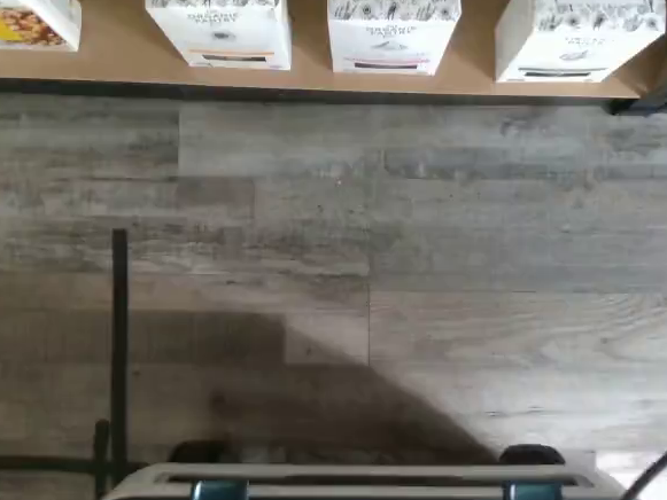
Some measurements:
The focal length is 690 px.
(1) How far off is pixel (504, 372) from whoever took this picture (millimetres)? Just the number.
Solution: 864
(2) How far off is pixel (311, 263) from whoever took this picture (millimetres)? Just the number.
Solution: 878
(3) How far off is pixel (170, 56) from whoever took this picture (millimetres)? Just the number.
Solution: 821
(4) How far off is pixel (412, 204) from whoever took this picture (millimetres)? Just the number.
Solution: 879
